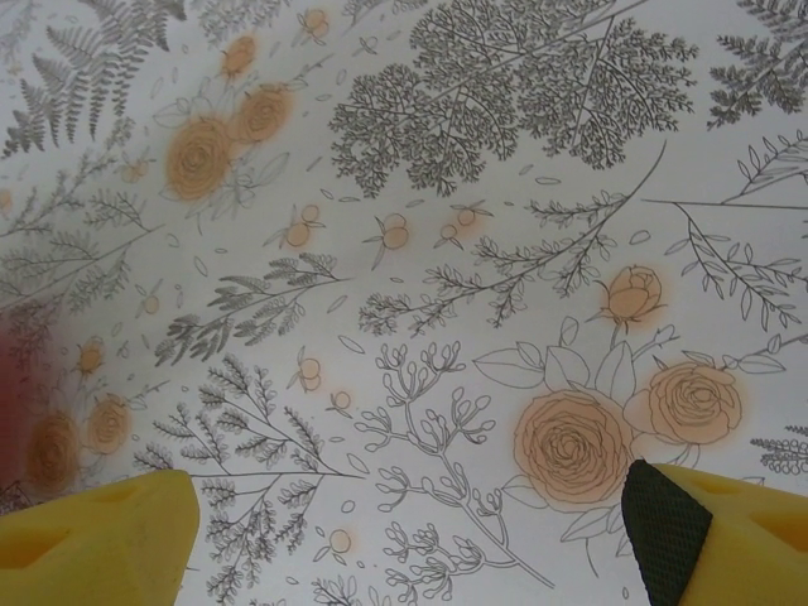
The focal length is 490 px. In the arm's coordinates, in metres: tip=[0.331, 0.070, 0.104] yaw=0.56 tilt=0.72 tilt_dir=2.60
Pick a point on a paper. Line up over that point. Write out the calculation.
Paper: at (394, 268)
Spot straight below the gripper: (506, 446)
Error right in the picture: about -0.041 m
Error up in the picture: about 0.070 m
Picture right, in the arm's axes = (cos(yaw), sin(yaw)) = (cos(0.56), sin(0.56)) = (0.847, 0.531)
Picture up, in the arm's axes = (-sin(yaw), cos(yaw)) = (-0.531, 0.847)
Move = error right * picture right + error up * picture up = -0.041 * (0.847, 0.531) + 0.070 * (-0.531, 0.847) = (-0.072, 0.038) m
New position = tip + move = (0.331, 0.070) + (-0.072, 0.038) = (0.259, 0.108) m
Length of the move = sqrt((-0.072)^2 + 0.038^2) = 0.081 m
Lined up before moving (within 0.02 m)? 0.081 >= 0.02, so no
